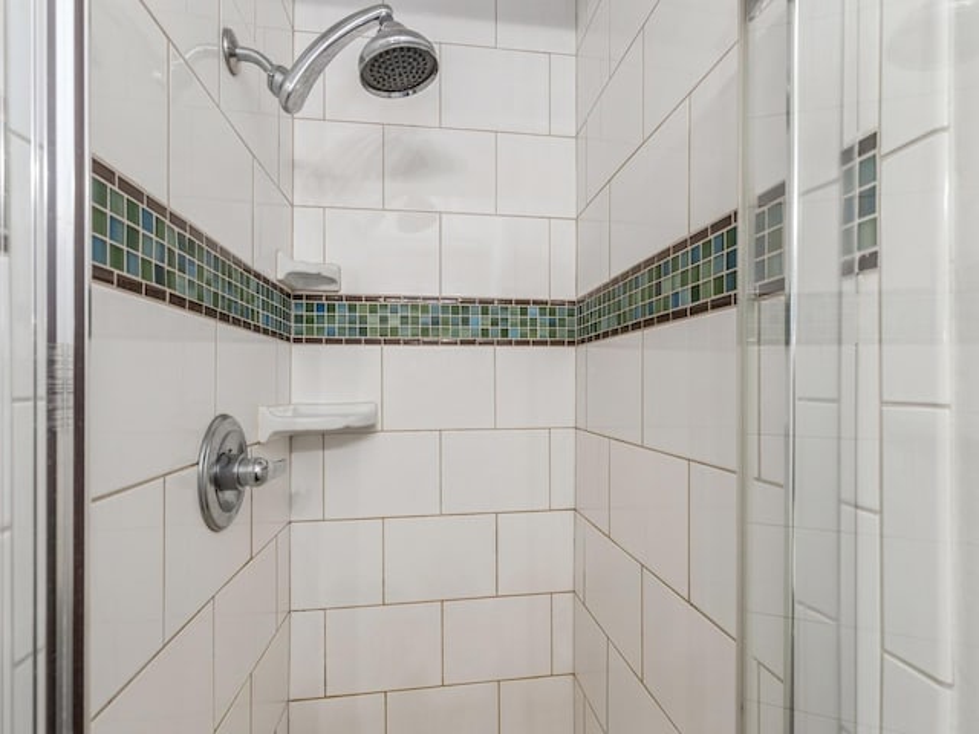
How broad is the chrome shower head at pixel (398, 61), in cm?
10.2 cm or so.

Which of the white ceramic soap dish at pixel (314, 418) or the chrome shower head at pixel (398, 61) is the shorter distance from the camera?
Closer: the chrome shower head

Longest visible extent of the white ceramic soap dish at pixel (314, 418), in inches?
7.4 in or so.

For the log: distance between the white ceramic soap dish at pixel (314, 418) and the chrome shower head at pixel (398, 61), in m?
Around 0.530 m, point to point.

